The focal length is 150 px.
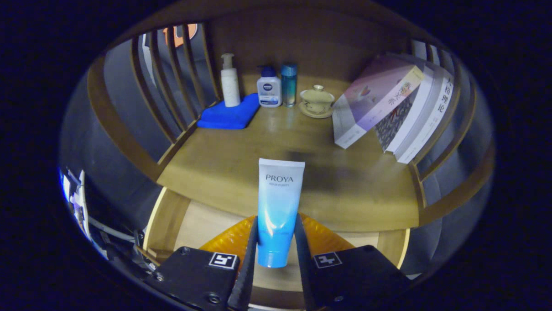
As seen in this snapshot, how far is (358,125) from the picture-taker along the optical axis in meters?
0.214

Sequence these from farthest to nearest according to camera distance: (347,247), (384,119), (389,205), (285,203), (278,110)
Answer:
(278,110) → (384,119) → (389,205) → (285,203) → (347,247)

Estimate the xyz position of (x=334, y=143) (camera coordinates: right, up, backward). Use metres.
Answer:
(0.116, 0.028, -0.276)

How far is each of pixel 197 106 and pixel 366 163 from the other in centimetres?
42.2

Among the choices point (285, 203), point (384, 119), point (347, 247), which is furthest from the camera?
point (384, 119)

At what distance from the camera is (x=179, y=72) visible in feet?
0.715

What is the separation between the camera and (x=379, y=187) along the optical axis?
20.0 centimetres

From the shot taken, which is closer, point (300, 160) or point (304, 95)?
point (300, 160)

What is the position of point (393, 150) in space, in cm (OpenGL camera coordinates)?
(25.1, 1.3, -24.1)

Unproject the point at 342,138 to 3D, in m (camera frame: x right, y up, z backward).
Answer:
(0.122, 0.036, -0.249)

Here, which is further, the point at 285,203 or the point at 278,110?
the point at 278,110

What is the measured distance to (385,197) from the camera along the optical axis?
0.185 m

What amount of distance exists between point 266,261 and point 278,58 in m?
0.438

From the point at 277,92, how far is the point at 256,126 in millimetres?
116

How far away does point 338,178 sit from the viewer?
0.222m

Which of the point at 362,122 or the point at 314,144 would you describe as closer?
the point at 362,122

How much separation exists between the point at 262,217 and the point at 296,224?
0.034 metres

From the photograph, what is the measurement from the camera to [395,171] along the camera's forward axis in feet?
0.709

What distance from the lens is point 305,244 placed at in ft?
0.274

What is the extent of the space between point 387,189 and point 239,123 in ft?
1.114

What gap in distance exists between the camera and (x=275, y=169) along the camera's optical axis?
0.122 metres

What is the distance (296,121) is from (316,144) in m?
0.091

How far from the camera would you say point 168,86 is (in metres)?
0.210
